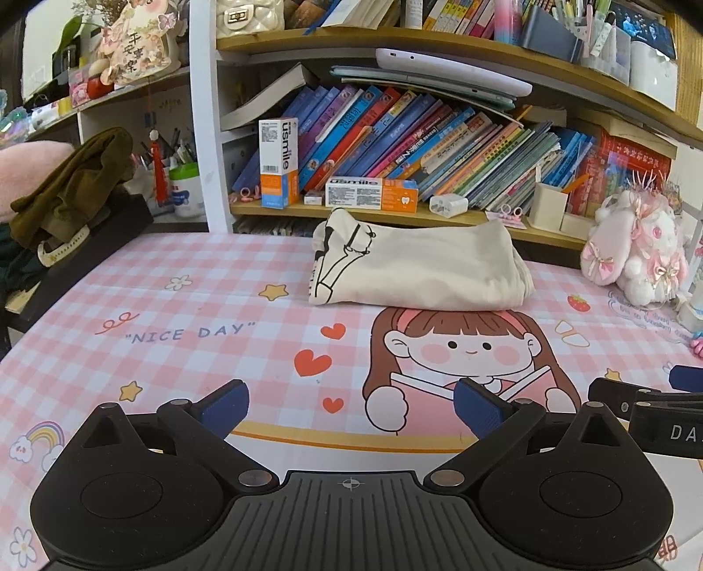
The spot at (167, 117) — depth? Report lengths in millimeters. 663
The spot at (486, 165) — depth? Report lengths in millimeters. 483
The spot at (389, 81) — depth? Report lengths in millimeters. 399
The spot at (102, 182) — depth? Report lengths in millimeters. 386
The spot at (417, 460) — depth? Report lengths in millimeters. 210
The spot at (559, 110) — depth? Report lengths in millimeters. 448
